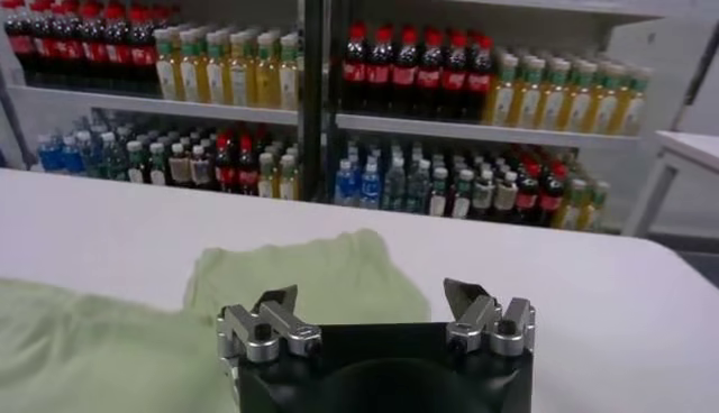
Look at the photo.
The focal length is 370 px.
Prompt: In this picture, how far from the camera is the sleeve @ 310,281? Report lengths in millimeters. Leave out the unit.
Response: 315

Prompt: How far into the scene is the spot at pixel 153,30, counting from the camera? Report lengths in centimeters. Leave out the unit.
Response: 107.6

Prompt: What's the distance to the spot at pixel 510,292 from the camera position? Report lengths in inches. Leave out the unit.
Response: 12.6

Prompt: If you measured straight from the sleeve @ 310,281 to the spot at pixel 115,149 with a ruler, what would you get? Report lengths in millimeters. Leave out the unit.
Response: 1199

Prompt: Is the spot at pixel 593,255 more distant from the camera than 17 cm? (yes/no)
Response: yes

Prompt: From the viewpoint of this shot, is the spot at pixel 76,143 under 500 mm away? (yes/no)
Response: no

